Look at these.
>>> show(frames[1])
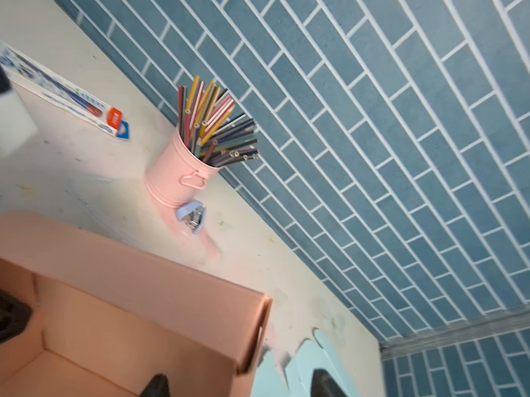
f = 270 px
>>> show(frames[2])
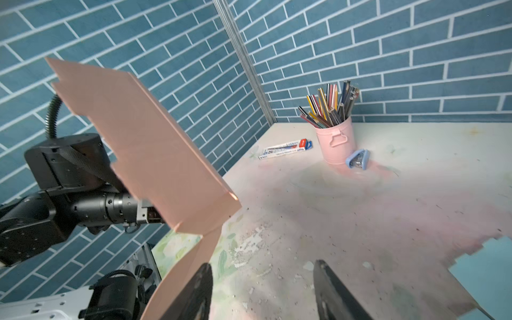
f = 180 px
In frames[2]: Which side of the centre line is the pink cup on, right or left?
right

